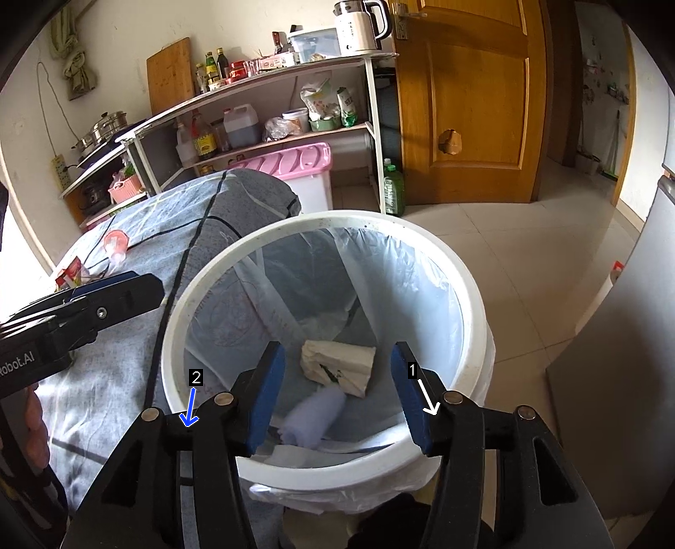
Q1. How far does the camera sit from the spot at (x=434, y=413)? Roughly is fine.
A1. It's roughly 70 mm from the lens.

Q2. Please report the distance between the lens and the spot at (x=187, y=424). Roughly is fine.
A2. Roughly 66 mm from the viewpoint.

